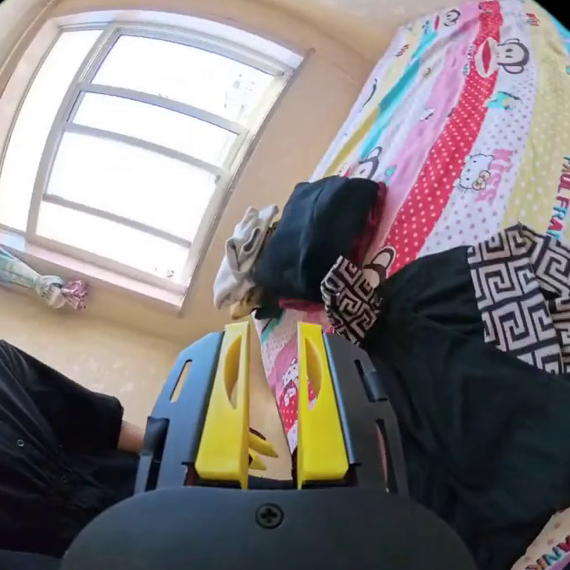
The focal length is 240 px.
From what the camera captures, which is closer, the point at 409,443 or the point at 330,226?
the point at 409,443

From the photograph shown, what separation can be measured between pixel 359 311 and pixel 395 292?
0.071 metres

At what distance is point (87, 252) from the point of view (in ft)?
3.865

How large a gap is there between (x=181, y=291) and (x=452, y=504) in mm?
1537

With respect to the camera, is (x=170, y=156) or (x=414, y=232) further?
(x=170, y=156)

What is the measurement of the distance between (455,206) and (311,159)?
110.1cm

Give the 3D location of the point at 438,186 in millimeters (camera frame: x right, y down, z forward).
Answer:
(243, -168, 328)

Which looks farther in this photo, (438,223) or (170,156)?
(170,156)

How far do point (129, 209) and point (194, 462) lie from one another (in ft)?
5.115

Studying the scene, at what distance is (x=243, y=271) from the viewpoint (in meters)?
0.581

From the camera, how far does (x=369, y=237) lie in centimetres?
43.9

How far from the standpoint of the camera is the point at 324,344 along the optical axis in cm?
10.1

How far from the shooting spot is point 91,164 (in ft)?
3.468

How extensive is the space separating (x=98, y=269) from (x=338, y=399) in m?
1.646

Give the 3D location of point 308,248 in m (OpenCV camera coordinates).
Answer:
(0.041, -0.064, 0.423)

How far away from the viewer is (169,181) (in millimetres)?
1233

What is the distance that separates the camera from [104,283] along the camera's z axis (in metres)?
1.189

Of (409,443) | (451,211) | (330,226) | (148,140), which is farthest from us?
(148,140)

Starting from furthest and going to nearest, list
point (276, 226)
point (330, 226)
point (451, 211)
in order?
point (276, 226)
point (330, 226)
point (451, 211)

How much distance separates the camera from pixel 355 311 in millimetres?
301

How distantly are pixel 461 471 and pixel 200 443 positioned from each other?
0.241m

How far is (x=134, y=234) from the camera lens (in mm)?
1273

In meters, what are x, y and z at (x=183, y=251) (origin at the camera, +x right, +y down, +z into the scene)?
(-0.615, -0.223, 1.393)
